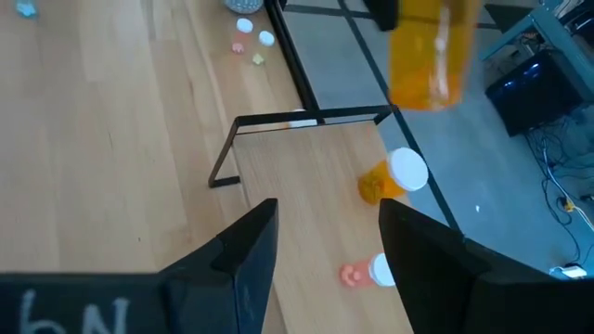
> What's the distance between the gripper's fingertips and the large orange bottle at (433, 32)? No need to be exact.
4 in
